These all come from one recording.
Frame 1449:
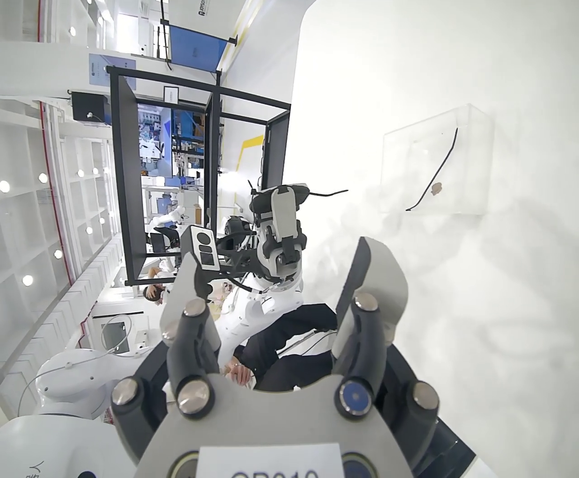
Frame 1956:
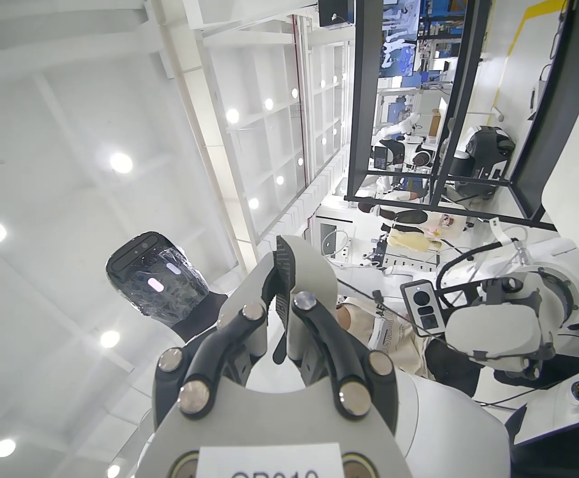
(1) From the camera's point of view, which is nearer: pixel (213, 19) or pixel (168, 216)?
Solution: pixel (213, 19)
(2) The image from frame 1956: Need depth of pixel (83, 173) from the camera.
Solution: 7.1 ft
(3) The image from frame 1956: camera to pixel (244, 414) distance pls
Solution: 0.2 ft
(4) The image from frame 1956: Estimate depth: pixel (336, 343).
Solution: 0.2 ft
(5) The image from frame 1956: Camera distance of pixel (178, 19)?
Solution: 6.8 ft
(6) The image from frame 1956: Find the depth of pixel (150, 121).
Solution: 8.1 ft
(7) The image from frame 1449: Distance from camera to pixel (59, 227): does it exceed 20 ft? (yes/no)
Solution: no
